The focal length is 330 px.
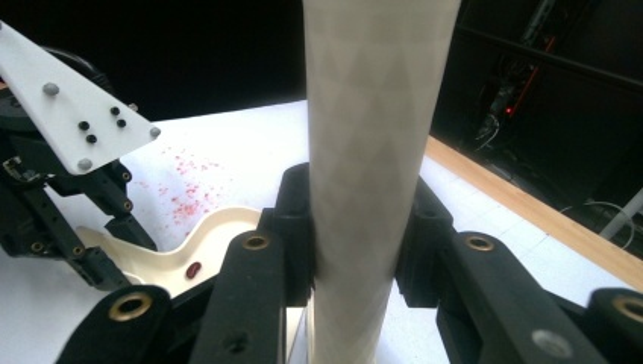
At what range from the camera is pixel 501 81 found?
1.668m

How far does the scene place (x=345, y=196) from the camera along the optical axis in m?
0.067

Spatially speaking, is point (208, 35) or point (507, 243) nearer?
point (507, 243)

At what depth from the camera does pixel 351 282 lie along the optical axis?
3.17 inches

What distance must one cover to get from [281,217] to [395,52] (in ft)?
0.143

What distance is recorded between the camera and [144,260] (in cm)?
25.2

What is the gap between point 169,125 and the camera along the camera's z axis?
0.438 metres

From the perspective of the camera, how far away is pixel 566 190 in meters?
1.550

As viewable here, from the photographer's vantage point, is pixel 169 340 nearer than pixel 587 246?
Yes

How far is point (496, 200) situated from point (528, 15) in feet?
5.269

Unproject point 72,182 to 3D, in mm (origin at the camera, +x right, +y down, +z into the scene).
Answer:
(-167, 1, 219)

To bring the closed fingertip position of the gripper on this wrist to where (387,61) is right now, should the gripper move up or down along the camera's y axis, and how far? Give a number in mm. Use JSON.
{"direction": "up", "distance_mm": 25}

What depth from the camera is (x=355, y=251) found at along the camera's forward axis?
0.075m

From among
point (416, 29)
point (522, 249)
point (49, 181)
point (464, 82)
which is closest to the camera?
point (416, 29)

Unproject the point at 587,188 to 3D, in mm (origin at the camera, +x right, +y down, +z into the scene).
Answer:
(1187, 32, 1455)

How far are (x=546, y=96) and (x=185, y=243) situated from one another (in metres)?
1.877

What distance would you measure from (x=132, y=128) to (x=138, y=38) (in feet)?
2.161

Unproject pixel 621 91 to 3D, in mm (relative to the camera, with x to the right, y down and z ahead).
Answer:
(760, -228, 830)

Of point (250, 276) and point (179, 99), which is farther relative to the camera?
point (179, 99)

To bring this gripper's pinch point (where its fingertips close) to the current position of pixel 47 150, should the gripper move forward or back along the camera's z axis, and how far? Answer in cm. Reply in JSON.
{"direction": "forward", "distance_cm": 5.2}

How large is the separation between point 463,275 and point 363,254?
2.1 cm

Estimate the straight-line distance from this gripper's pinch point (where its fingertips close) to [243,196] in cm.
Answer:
24.6

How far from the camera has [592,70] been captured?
863mm

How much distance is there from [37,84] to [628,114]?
1.771 meters

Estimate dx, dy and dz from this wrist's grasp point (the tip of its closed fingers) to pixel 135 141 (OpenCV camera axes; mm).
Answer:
(-115, -30, 77)

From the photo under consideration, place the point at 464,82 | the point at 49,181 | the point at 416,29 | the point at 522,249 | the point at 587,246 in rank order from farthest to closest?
the point at 464,82 → the point at 587,246 → the point at 522,249 → the point at 49,181 → the point at 416,29

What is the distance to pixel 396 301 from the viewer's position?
0.876ft
